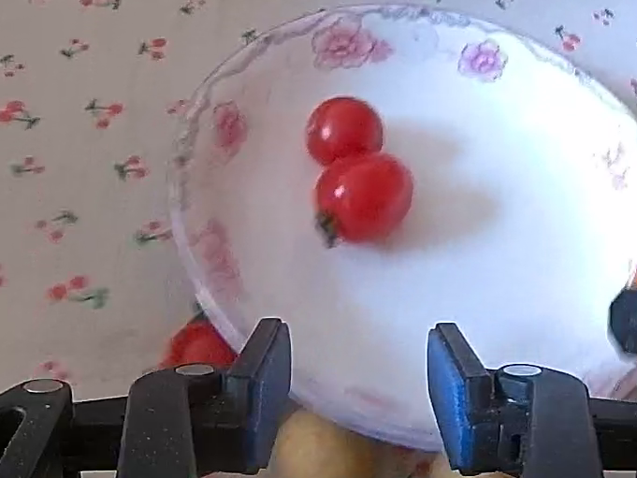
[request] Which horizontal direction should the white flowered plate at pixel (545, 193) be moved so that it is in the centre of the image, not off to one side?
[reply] Left.
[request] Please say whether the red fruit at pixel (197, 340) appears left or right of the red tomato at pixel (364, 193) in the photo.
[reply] Left.
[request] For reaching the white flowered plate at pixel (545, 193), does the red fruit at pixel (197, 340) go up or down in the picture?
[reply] Up.
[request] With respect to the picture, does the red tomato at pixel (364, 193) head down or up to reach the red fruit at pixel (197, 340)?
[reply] Down.
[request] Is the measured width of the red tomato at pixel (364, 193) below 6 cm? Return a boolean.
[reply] True
